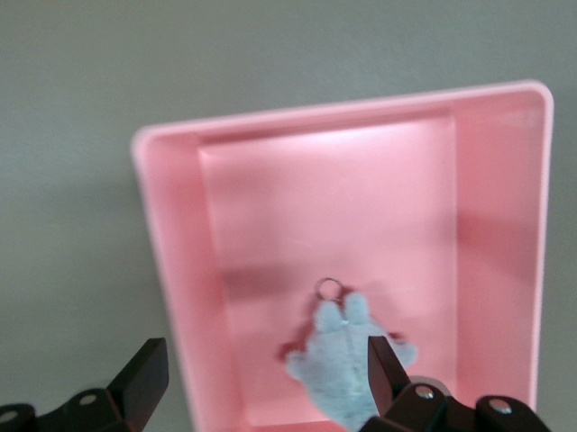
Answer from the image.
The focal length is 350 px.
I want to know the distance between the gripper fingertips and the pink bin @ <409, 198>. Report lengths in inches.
7.7 inches.
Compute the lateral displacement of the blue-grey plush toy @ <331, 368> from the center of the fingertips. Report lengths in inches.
Right: 1.8 inches.
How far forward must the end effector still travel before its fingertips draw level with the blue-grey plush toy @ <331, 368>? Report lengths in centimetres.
10.9 centimetres.
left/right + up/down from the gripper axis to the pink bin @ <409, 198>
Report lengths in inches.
Right: 4.6 inches, then up: 2.3 inches.
